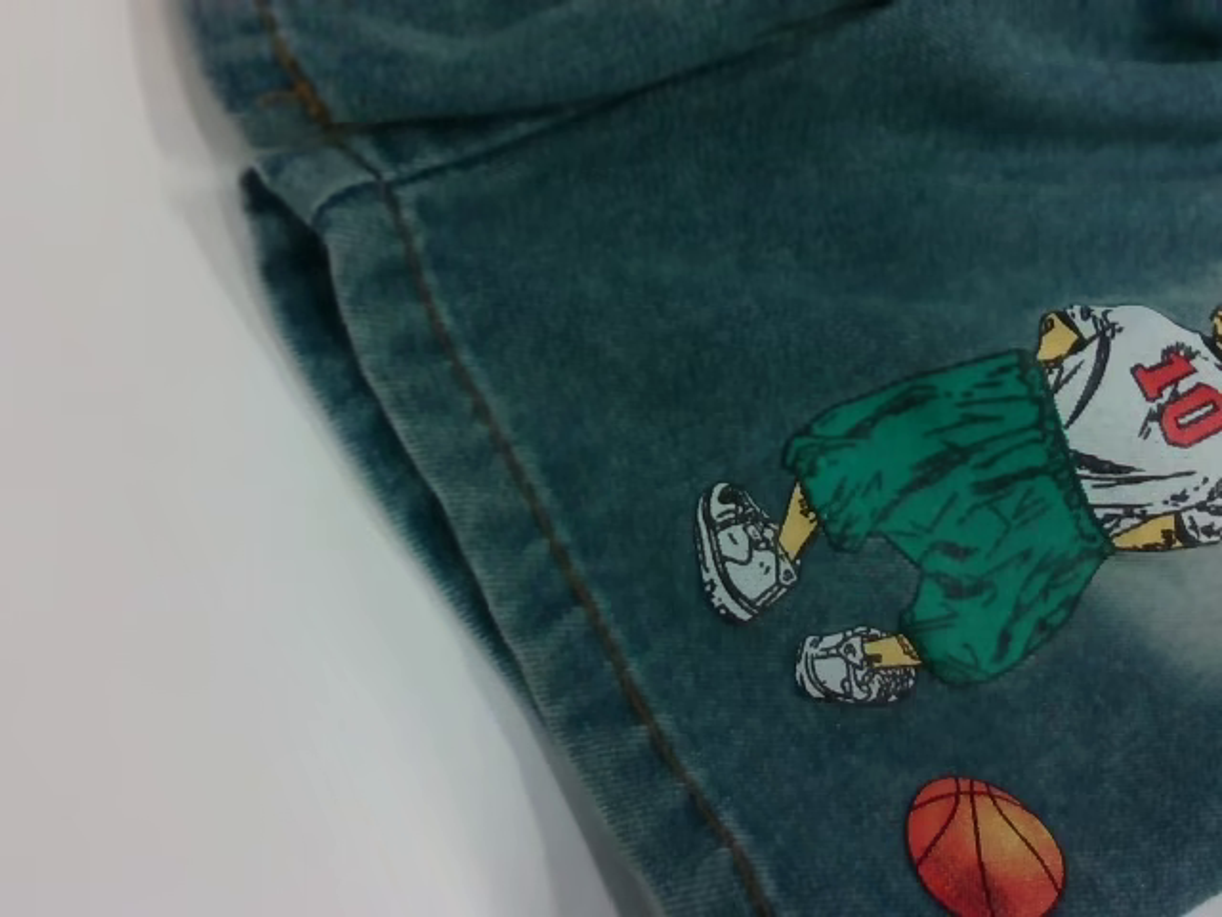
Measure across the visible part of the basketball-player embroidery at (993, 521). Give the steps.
Physical size ≈ 5.8 cm
Endpoints: (930, 374), (1045, 641)
Size in pixels = √((1045 - 930)² + (641 - 374)²) = 291 px
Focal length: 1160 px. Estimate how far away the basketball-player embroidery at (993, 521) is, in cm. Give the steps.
Distance from the camera = focal length × physical size / size in pixels = 1160 × 5.8 / 291 = 23.1 cm
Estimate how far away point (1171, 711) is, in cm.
23.9
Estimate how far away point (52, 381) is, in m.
0.181
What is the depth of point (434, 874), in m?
0.180
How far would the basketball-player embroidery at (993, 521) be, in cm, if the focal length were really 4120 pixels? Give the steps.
Distance from the camera = focal length × physical size / size in pixels = 4120 × 5.8 / 291 = 82.1 cm
